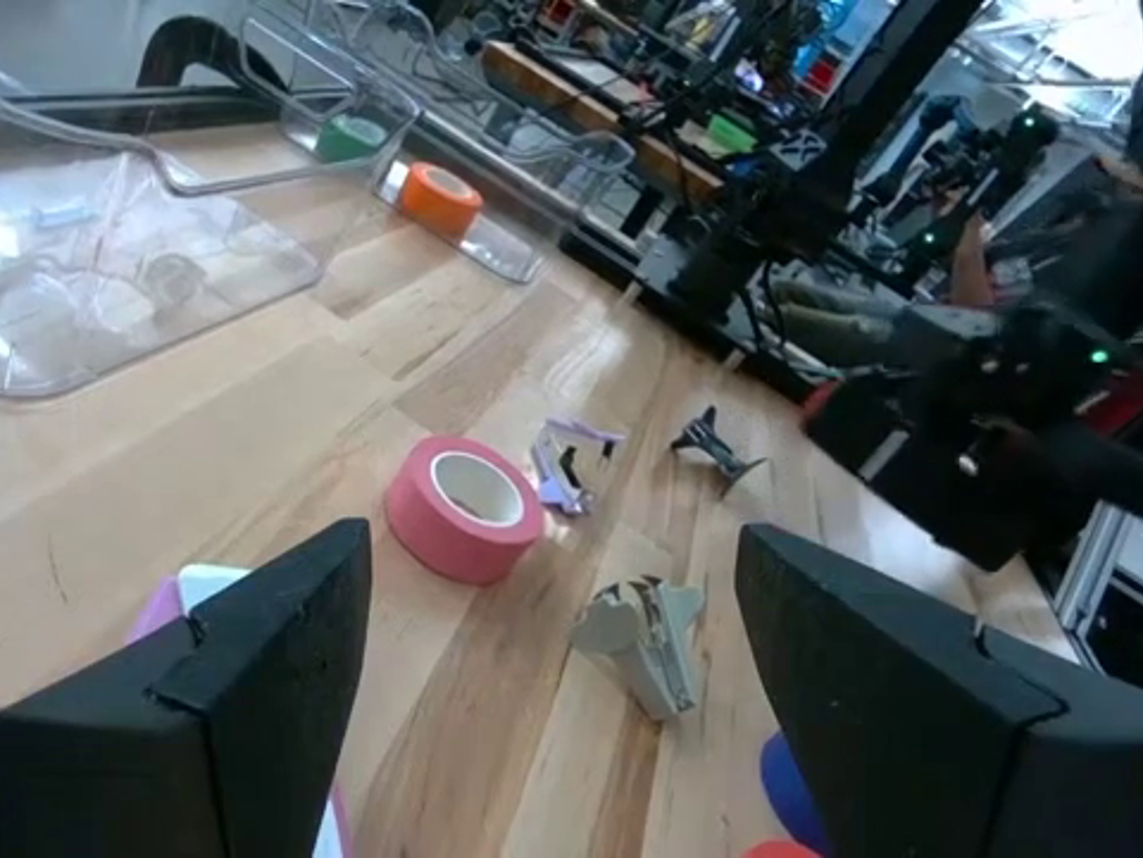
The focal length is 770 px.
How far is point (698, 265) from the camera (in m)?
0.682
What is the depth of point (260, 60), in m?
0.586
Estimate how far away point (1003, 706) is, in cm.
6.0
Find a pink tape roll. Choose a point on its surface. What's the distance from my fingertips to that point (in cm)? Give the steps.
Where the fingertips would meet: at (560, 572), depth ≈ 11.0 cm
Pink tape roll: at (465, 508), depth ≈ 32.3 cm
Forward = object depth - fingertip depth = 32.3 - 11.0 = 21.3 cm
Right of the fingertips ≈ -2.0 cm
Down from the fingertips ≈ 1.1 cm
Straight-line distance = √(forward² + right² + down²) = √(21.3² + (-2.0)² + 1.1²) = 21.4 cm
